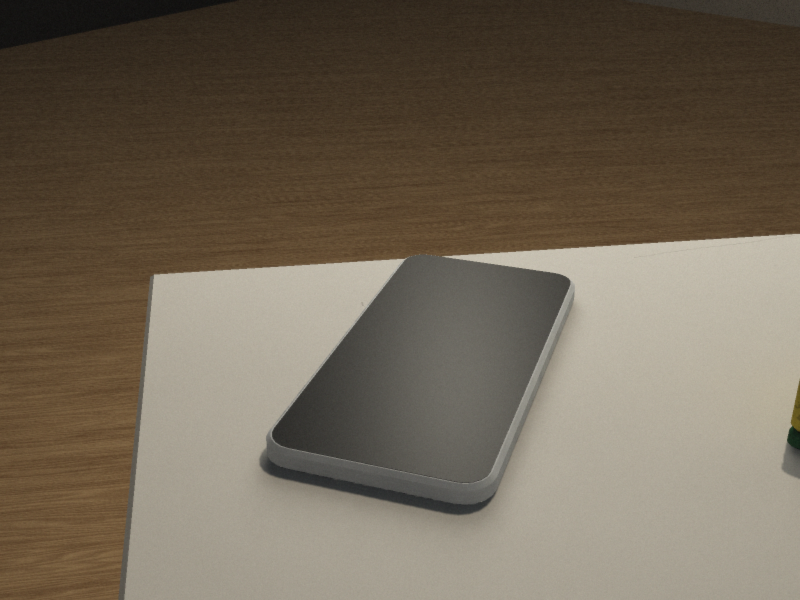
Query: What is the distance between the camera and the spot at (425, 235)? A rough figure will do. Tell me briefly.
Result: Depth: 2.0 m.
Query: Which is closer to the camera if you compare the phone at (429, 381) and the spot at (557, 300)? Answer in a sentence.
Result: The phone at (429, 381) is nearer the lens.
Query: Distance of the spot at (33, 77) from the lens? A rough figure will do. Answer in a sentence.
Result: The depth is 3.0 m.
Query: When you look at this picture and think about how far things are from the camera, which would you say is nearer, the spot at (308, 384) or the spot at (526, 65)? Tell me briefly.
Result: the spot at (308, 384)
Query: How far is the spot at (478, 209) from where the picture was taken? A rough figure will do. Answer in a sentence.
Result: The camera is 2.2 m from the spot at (478, 209).
Query: distance camera the spot at (320, 381)
A rough figure will do. Tell me briefly.
Result: 0.4 m from the camera.
Query: How much distance lies between the spot at (425, 235) and the phone at (429, 381), point to point? A rough figure will do. Tell me briefly.
Result: Straight line: 1.7 m.
